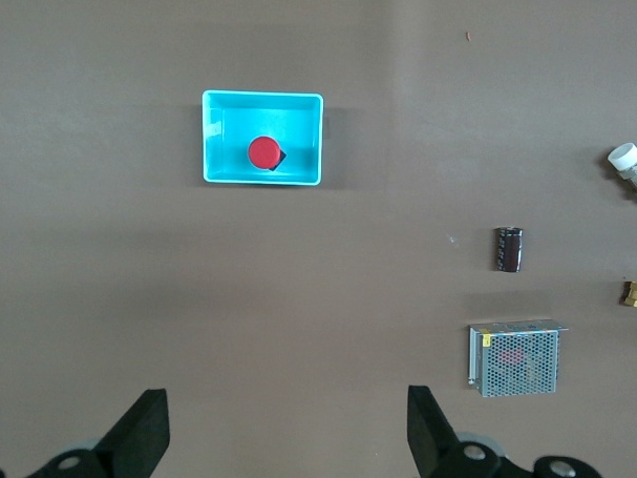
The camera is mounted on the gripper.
Question: How far is the cyan bin at pixel [218, 143] from where the picture was taken?
1: 244.1 cm
2: 115.3 cm
3: 25.7 cm
4: 54.5 cm
Answer: 4

Question: Please tell me the depth of the surface at [427, 80] as seen from the camera.
1: 118.4 cm
2: 25.9 cm
3: 55.3 cm
Answer: 3

Question: Give me the range from the camera to the surface at [415, 88].
1: 55.5 cm
2: 80.8 cm
3: 117.7 cm
4: 38.1 cm
Answer: 1

Question: Estimate the camera's range to the surface at [240, 173].
1: 56.1 cm
2: 229.7 cm
3: 113.5 cm
4: 27.7 cm
Answer: 1

Question: Depth estimate for the surface at [504, 228], please.
1: 58.8 cm
2: 22.5 cm
3: 36.4 cm
4: 95.1 cm
Answer: 1

Question: What's the distance from my viewpoint to the surface at [613, 207]?
1: 100.7 cm
2: 58.7 cm
3: 34.2 cm
Answer: 2

Question: The surface at [123, 49] or the surface at [386, 391]: which one is farther away from the camera?
1: the surface at [386, 391]
2: the surface at [123, 49]
Answer: 1

Question: How far apart, point to point, are the surface at [123, 49] and the surface at [504, 228]?
1: 58.2 cm
2: 125.9 cm
Answer: 1

